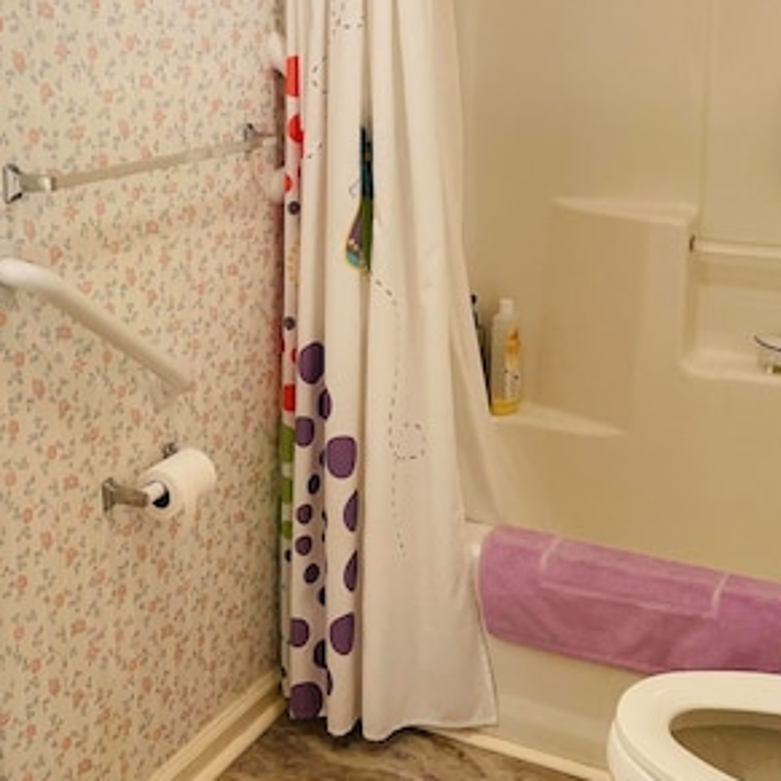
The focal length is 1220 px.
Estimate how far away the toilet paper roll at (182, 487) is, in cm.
181.1
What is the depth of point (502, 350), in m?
2.721
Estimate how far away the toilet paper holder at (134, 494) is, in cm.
179.4
